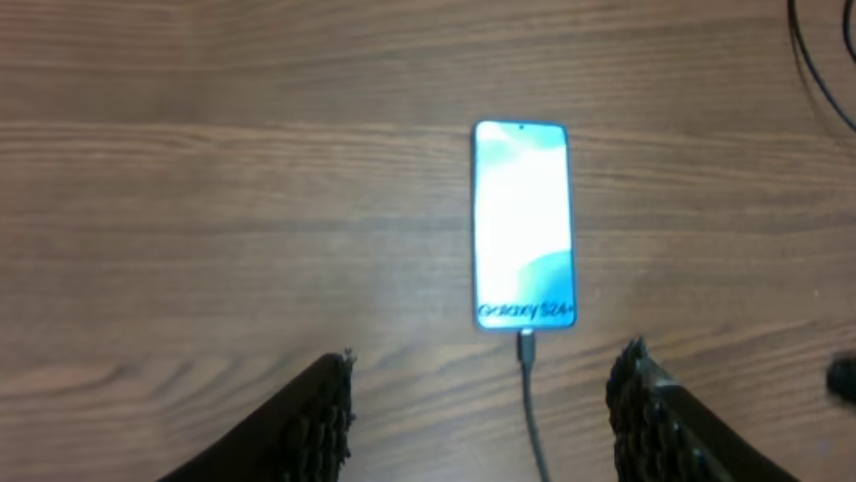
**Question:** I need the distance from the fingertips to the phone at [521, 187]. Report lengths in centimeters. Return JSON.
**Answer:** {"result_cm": 30.0}

